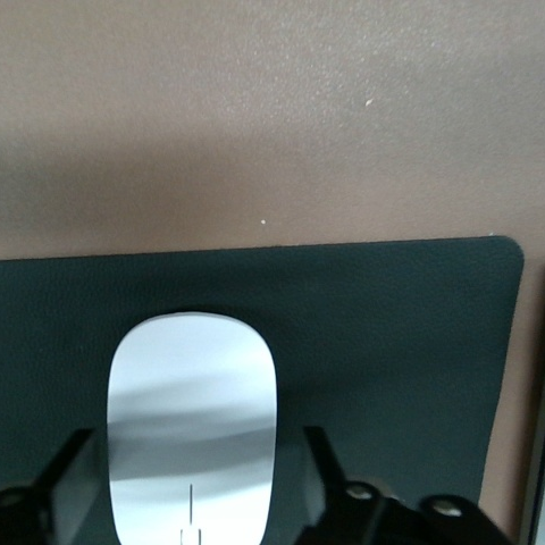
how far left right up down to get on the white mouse left: 2 millimetres; up: 15 millimetres
